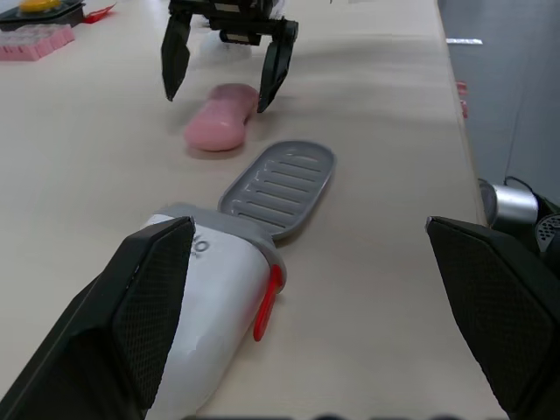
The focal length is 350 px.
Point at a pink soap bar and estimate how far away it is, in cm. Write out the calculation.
Location: (216, 129)
Opposite edges: (201, 109), (245, 126)
Span in the image = √((245 − 201)² + (126 − 109)²) = 47 px
Real span ≈ 3.5 cm
Depth = focal length × real span / span in the image = 350 × 3.5 / 47 = 26.1 cm
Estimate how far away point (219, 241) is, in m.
0.147
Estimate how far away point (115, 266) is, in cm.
6.8
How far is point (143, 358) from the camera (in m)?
0.067
